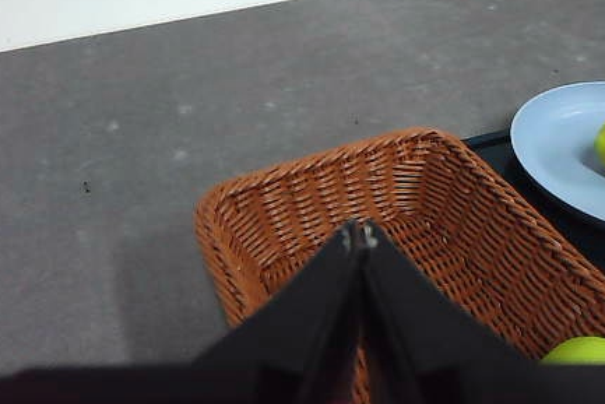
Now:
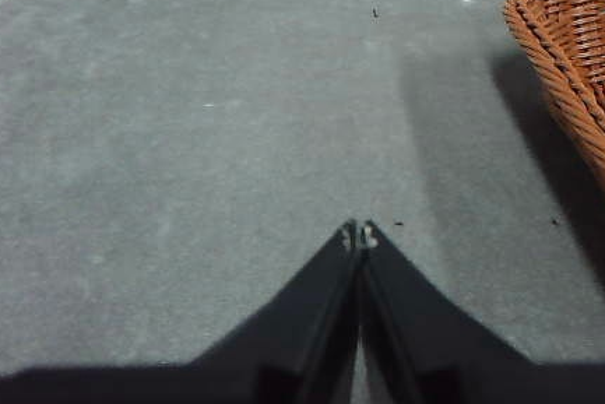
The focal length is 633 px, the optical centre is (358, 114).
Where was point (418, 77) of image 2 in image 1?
[133, 272]
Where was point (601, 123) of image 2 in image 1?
hidden
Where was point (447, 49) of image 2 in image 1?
[161, 227]
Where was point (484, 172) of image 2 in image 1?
hidden
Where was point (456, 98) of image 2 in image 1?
[170, 293]
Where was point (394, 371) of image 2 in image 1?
on the gripper
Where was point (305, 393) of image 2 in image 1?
on the gripper
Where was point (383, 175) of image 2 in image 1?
out of view
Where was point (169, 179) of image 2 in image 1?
out of view
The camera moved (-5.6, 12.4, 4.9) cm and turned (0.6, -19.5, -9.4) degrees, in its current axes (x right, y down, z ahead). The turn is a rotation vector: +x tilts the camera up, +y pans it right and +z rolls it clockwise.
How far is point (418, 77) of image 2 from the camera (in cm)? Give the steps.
In image 1: (133, 272)
Lens distortion: small
With the camera's turn undone = (133, 272) rotated by (-0.6, 19.5, 9.4) degrees = (335, 249)
Disparity in y = 249 − 77 = 172 px
Pixels from centre = 249 − 114 = 135 px
Depth = (focal length × move down − pixels from centre × move ahead) / disparity = (633 × 12.4 − 135 × 4.9) / 172 = (7849.2 − 661.5) / 172 = 7187.7 / 172 = 41.8 cm
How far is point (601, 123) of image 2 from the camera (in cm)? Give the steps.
In image 1: hidden, so can't triangulate
Estimated depth ≈ 25.5 cm
